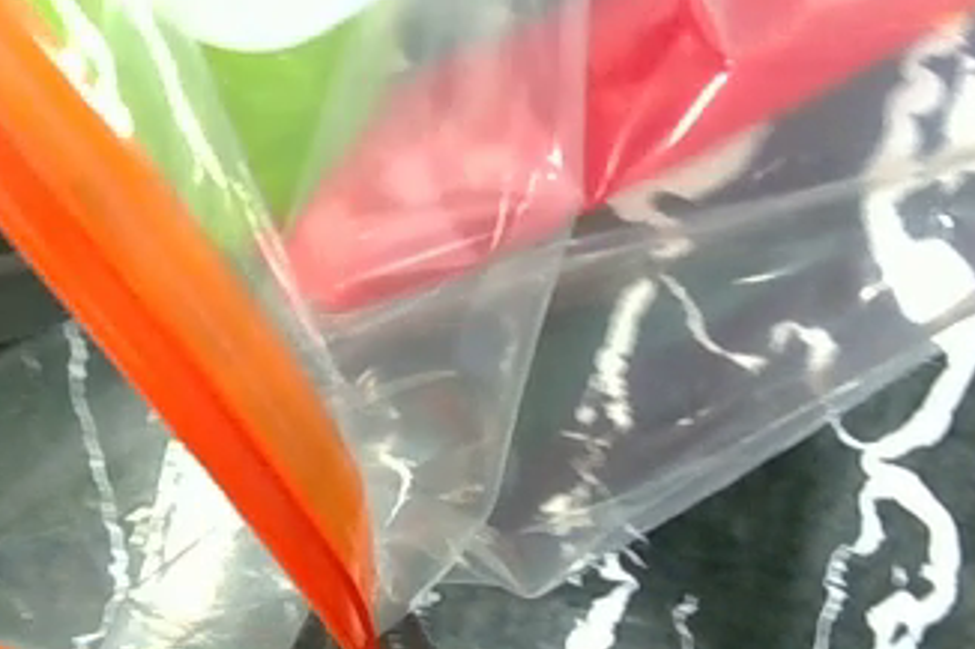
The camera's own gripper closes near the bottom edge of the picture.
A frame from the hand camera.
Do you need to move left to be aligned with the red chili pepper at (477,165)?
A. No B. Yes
A
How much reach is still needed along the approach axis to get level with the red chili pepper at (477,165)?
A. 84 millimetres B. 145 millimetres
A
